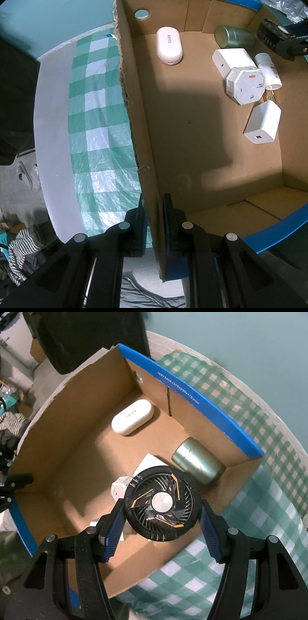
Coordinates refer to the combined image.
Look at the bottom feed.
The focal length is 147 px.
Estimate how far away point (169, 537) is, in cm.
9.9
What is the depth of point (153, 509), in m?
0.10
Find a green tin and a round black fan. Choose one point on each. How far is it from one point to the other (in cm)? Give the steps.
Green tin: pixel (197, 460), depth: about 18.2 cm
Round black fan: pixel (162, 504), depth: about 10.3 cm
Difference in the image plane: about 5.7 cm
Depth difference = 18.2 - 10.3 = 7.9 cm
Total distance = sqrt(difference in the image plane^2 + depth difference^2) = sqrt(5.7^2 + 7.9^2) = 9.7 cm
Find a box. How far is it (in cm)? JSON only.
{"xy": [73, 459], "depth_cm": 23.9}
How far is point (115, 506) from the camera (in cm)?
9.8
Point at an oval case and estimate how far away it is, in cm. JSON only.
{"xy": [132, 418], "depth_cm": 21.2}
